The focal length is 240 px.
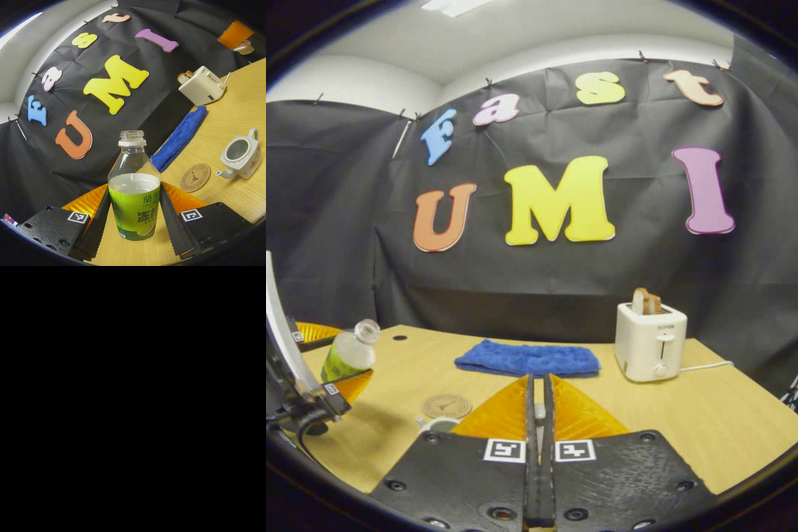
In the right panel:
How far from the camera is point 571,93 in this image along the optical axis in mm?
724

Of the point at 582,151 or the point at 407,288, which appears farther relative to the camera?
the point at 407,288

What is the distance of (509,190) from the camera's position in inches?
31.10

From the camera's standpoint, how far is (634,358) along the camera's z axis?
40.6 cm

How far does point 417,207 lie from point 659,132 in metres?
1.036

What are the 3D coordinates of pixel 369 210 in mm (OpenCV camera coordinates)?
(-882, -341, 1020)

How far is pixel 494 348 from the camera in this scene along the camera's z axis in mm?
617

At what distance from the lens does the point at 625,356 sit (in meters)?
0.447

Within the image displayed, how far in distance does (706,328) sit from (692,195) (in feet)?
1.409

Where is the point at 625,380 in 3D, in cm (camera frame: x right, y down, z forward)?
(19.8, 27.8, 42.3)

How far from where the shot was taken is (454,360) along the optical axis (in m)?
0.528

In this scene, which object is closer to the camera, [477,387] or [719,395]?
[719,395]

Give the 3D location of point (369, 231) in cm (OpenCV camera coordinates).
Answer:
(-86.1, -21.0, 101.8)

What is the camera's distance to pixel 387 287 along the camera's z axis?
0.982m

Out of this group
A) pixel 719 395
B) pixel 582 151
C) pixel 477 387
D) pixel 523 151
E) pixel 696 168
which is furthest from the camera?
pixel 523 151

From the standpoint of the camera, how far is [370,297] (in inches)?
39.00

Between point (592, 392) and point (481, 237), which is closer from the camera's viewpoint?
point (592, 392)

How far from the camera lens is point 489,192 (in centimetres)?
82.5

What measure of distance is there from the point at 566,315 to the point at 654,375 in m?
0.339

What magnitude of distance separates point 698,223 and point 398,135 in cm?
168.6

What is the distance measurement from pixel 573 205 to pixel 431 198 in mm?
635

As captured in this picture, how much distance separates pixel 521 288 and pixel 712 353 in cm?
60.4

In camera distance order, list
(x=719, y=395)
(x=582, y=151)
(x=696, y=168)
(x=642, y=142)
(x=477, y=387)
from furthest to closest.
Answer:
(x=582, y=151) → (x=642, y=142) → (x=696, y=168) → (x=477, y=387) → (x=719, y=395)
